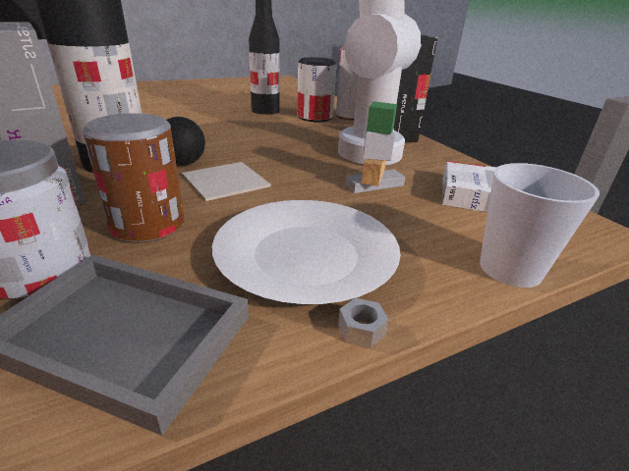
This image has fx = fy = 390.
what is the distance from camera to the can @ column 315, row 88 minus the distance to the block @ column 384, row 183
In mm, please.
223 millimetres
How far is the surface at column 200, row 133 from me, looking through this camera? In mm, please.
536 millimetres
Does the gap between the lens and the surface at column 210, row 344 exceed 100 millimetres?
yes
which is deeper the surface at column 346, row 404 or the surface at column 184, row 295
the surface at column 346, row 404
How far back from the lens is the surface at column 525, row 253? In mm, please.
332 millimetres
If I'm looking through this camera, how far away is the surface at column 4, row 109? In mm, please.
369 millimetres
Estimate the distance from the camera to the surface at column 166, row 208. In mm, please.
381 millimetres
